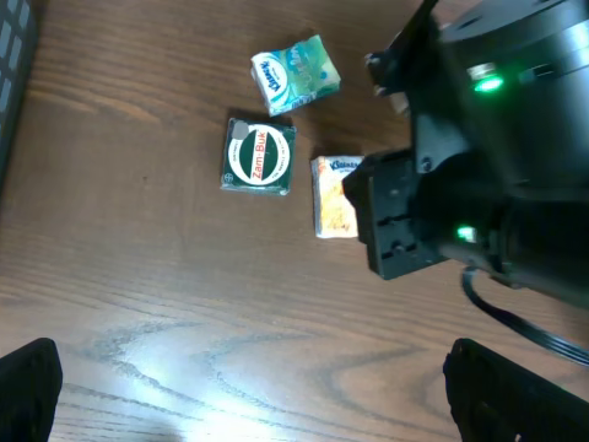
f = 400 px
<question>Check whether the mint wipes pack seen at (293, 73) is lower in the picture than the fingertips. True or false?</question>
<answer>false</answer>
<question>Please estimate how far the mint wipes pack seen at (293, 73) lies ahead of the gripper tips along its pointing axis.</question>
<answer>approximately 30.9 cm</answer>
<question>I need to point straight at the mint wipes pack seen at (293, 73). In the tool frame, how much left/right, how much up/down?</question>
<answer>4.0 cm right, then 3.5 cm up</answer>
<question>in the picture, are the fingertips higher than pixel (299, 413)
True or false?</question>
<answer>true</answer>
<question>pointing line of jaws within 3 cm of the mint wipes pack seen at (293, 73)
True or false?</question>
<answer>false</answer>
